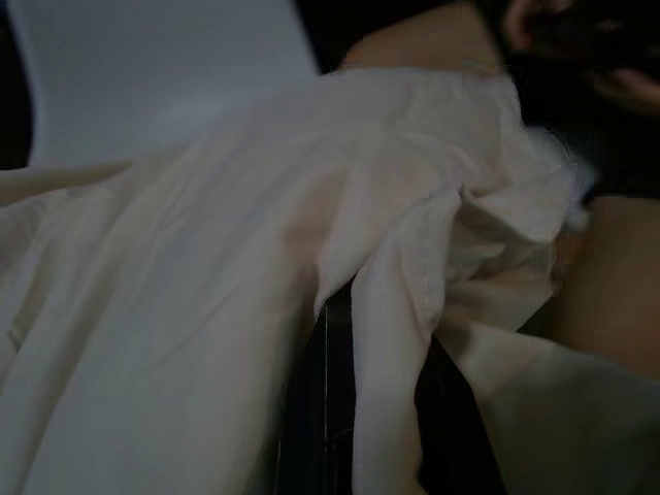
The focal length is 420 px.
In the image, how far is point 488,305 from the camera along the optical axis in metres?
0.118

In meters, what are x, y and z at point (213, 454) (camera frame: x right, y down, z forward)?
(-0.020, 0.036, 0.071)

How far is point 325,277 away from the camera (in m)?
0.084

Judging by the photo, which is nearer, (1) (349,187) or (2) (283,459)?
(2) (283,459)

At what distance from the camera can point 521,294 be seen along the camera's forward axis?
0.392ft

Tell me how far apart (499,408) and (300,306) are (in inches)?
2.03

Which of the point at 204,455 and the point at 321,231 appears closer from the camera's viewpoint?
the point at 204,455

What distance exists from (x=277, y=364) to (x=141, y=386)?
3.1cm

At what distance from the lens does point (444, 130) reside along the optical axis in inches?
6.28

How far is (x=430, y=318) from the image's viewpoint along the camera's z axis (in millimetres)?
73

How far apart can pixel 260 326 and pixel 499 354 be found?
0.196 ft

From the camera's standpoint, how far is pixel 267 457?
69 millimetres

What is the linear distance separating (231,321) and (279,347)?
0.039ft

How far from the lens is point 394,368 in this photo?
0.067 metres

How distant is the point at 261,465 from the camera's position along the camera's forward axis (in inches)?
2.70

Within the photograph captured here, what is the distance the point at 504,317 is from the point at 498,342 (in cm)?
1.7

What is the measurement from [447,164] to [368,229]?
54 millimetres

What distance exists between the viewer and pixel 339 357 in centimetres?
6.9

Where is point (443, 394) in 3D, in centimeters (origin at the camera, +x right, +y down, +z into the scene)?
(1.8, 2.4, 6.6)

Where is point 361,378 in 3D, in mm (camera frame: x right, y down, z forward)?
(5, 22, 67)
